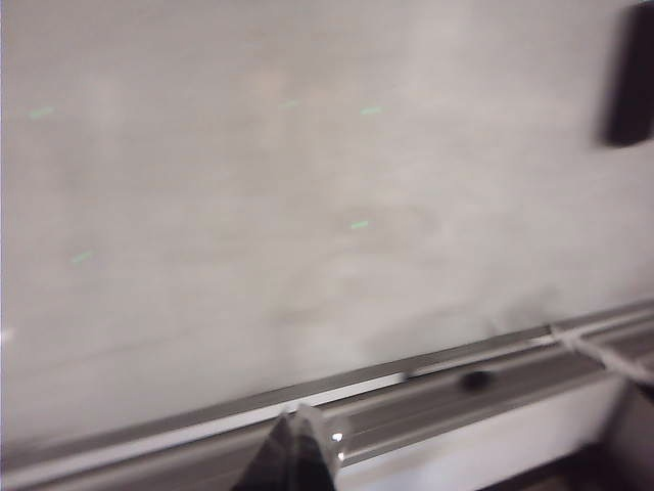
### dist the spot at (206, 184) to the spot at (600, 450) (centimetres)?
About 172.7 cm, straight-line.

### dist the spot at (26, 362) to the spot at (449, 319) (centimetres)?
About 39.5 cm, straight-line.

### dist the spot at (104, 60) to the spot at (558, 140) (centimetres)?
About 38.6 cm, straight-line.

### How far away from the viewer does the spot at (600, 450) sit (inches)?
Maybe 61.1 in.

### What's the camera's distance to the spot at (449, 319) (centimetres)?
Maybe 51.4 cm.

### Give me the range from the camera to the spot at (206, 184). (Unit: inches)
13.0 in.

